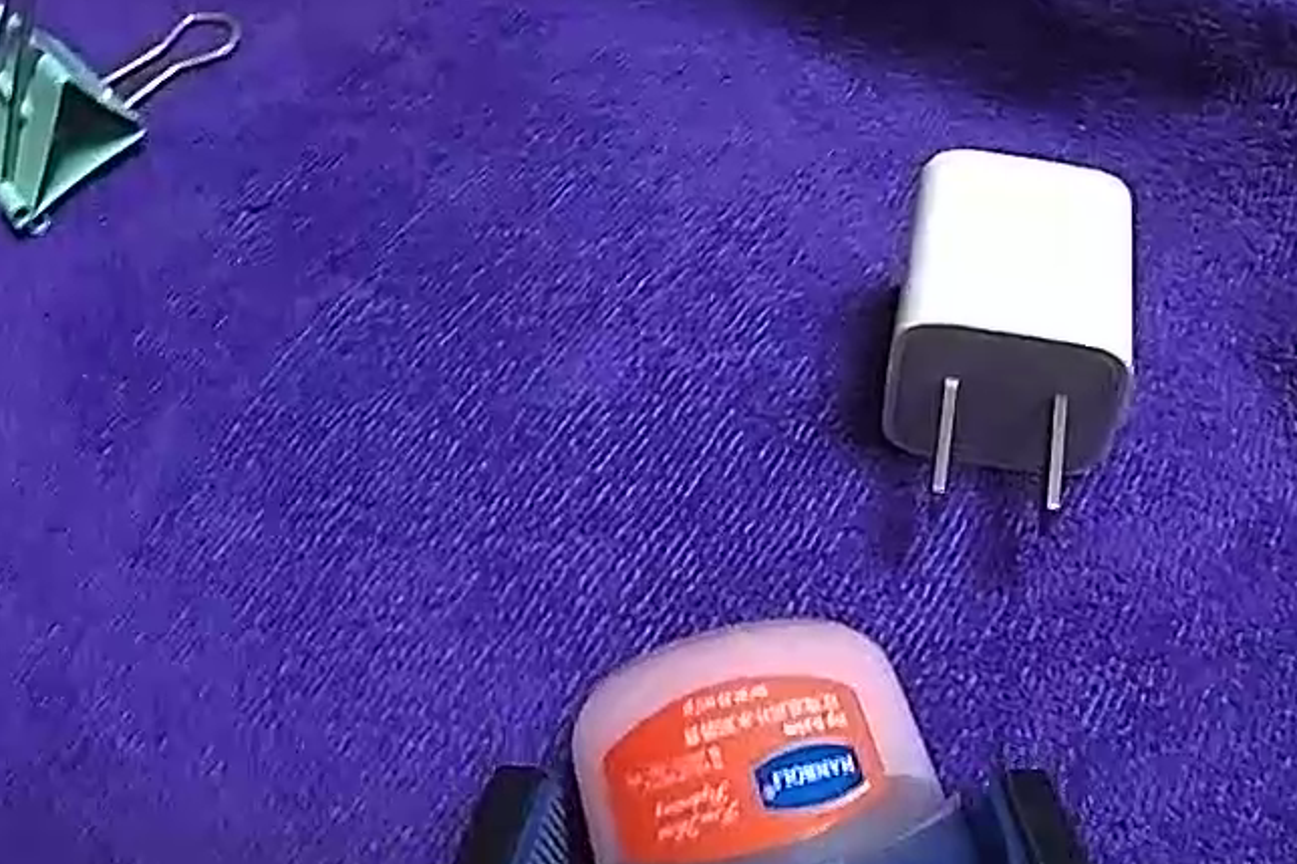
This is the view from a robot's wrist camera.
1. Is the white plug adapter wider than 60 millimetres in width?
No
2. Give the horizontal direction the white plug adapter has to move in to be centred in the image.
Left
